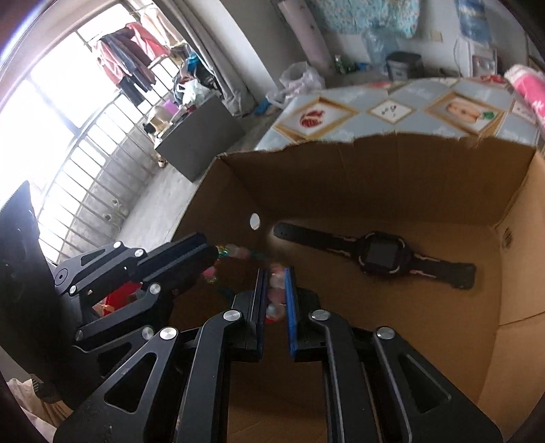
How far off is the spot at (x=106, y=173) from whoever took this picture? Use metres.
The depth is 1.591 metres.
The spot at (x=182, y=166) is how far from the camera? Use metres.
Roughly 1.273 metres.
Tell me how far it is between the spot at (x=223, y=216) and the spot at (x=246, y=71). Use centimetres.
I'd say 157.0 centimetres.
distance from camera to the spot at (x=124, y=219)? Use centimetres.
Estimated at 185.9 centimetres.
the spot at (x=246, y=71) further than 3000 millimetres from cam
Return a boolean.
false
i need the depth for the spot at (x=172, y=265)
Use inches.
Maybe 4.4 inches.
